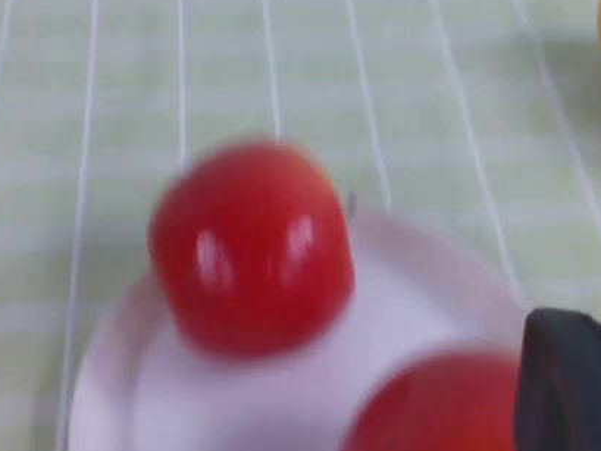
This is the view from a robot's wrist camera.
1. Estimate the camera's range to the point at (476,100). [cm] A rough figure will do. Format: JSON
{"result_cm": 46}
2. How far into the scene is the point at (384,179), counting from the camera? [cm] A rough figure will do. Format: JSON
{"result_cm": 43}
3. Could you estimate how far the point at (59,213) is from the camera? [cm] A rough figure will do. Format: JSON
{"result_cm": 41}
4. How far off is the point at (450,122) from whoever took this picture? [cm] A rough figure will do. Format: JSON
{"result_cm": 45}
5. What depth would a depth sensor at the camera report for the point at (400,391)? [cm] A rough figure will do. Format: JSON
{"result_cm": 27}
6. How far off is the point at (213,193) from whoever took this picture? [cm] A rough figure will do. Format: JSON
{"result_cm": 31}
